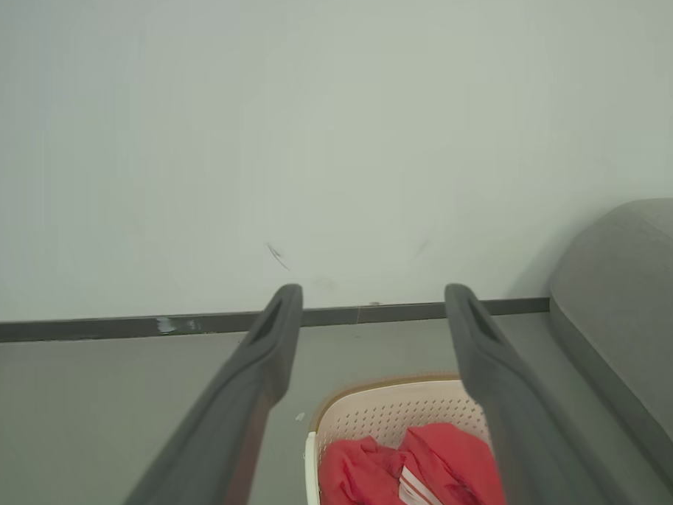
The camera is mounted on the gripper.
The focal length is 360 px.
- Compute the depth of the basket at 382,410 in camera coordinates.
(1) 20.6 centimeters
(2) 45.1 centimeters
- (2) 45.1 centimeters
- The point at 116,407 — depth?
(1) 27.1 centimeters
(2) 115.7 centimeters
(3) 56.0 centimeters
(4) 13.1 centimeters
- (3) 56.0 centimeters
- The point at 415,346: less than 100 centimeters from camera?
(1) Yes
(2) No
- (1) Yes
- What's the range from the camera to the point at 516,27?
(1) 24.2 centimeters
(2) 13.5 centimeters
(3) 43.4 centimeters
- (3) 43.4 centimeters
